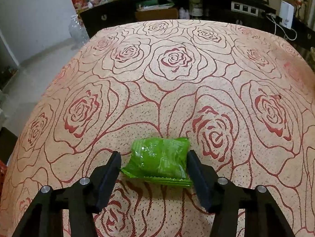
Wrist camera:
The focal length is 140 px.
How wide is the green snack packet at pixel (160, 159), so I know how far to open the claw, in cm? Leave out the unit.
4.5
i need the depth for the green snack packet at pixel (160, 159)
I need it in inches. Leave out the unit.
4.1
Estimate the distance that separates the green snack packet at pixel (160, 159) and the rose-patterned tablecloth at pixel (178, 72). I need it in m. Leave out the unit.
0.139
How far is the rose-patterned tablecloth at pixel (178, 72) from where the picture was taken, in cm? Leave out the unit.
19.6
